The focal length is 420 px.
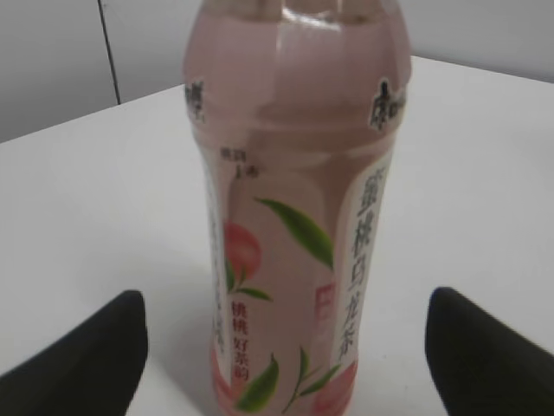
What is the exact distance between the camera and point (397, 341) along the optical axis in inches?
9.01

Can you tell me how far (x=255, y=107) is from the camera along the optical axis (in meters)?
0.11

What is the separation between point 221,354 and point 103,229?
0.592 ft

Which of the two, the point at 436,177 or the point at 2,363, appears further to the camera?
the point at 436,177

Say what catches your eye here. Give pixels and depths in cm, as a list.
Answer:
- bottle [286,173]: 11.2 cm

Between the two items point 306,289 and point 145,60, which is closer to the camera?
point 306,289

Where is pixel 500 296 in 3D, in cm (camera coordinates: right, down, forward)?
(13.3, 6.1, 25.6)

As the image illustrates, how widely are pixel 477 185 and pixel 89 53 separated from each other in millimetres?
459

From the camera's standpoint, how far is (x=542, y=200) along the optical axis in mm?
342

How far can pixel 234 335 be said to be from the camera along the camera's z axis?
149 mm

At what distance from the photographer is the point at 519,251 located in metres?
0.29

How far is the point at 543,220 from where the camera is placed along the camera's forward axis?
0.32m

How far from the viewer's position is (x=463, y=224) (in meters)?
0.32

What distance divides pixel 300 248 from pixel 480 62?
653 millimetres

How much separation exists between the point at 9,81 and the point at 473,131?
0.51 m

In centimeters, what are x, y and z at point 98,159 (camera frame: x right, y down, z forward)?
(-16.6, -3.1, 39.7)

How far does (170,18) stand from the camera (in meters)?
0.58

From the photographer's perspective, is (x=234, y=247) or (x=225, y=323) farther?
(x=225, y=323)
